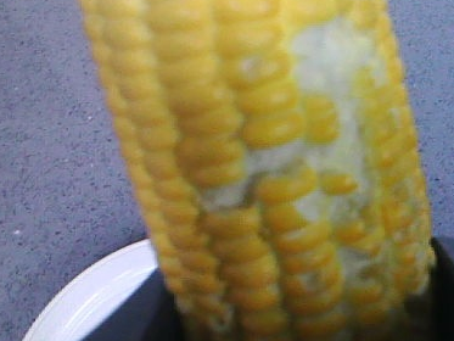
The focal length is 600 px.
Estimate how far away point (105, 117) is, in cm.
48.4
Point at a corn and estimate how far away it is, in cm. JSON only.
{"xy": [237, 26], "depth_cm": 7.5}
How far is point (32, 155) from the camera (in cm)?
46.2
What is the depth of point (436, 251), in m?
0.106
